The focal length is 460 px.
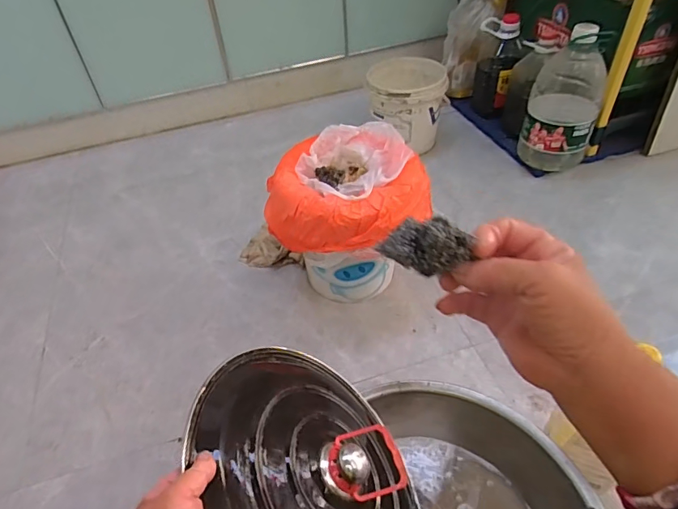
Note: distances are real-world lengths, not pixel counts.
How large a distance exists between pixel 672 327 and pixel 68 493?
3.462ft

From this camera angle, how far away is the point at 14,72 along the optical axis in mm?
1234

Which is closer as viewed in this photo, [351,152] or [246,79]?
[351,152]

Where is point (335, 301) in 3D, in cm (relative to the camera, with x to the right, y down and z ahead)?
(-0.8, 9.6, 92.4)

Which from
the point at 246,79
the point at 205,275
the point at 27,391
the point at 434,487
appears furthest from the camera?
the point at 246,79

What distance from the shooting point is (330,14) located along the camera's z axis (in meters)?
1.429

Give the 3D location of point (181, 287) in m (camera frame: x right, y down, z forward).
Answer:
(-0.344, 0.072, 0.977)

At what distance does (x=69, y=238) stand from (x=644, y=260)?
1302mm

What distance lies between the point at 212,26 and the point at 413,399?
1.236 m

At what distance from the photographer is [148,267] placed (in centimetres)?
102.1

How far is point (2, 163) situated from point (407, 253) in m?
1.553

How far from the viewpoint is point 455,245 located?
0.283m

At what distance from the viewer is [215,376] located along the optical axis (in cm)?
47.4

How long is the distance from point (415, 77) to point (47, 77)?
3.469 feet

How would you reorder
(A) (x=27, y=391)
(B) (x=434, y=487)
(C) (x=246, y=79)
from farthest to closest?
(C) (x=246, y=79)
(A) (x=27, y=391)
(B) (x=434, y=487)

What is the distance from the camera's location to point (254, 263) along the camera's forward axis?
1.007 m

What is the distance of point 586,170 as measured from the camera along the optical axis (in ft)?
3.905

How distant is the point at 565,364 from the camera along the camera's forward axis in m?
0.259

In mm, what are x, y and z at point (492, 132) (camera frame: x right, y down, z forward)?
(433, -347, 1327)

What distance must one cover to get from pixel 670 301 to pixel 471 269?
2.625ft

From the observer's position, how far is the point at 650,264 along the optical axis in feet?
3.100

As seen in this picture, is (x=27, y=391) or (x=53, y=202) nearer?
(x=27, y=391)

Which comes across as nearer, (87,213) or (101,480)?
(101,480)
